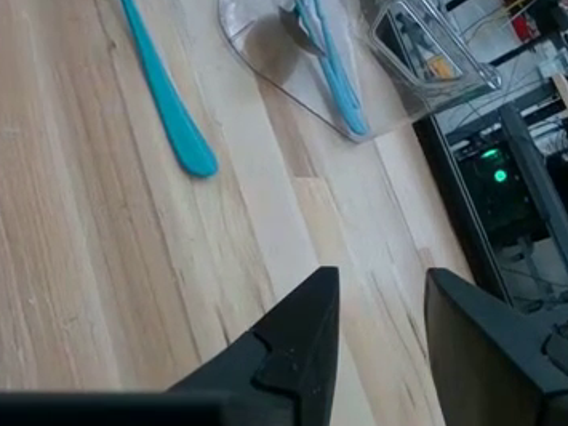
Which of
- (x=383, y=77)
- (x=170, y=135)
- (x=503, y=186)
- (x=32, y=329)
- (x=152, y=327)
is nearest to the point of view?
(x=32, y=329)

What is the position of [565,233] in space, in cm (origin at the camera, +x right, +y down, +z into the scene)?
(154.8, 11.1, 272.2)

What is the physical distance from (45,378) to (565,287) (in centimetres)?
344.3

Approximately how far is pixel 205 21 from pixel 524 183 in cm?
273.7

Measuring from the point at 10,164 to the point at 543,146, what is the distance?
3268 millimetres

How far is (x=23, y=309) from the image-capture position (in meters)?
0.16

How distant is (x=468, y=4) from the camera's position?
328.9cm

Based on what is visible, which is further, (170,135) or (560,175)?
(560,175)

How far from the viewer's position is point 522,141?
9.038 feet

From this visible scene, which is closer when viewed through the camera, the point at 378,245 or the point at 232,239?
the point at 232,239

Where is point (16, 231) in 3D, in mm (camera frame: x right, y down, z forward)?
(-83, 6, 172)

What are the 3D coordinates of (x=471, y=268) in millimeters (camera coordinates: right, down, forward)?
(173, 51, 467)

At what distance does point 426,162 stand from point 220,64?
0.26m

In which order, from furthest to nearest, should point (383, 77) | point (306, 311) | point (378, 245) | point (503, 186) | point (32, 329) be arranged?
point (503, 186)
point (378, 245)
point (383, 77)
point (32, 329)
point (306, 311)

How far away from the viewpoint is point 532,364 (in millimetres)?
63

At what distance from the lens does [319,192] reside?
0.32 metres

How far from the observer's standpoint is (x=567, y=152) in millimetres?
2907

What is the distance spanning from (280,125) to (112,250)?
14.8 centimetres

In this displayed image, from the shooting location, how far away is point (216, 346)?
214mm

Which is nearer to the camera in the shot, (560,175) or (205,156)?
(205,156)

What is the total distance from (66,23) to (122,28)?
29 millimetres

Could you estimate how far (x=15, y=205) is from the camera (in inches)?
6.89

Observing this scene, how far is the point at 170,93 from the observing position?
24.7cm
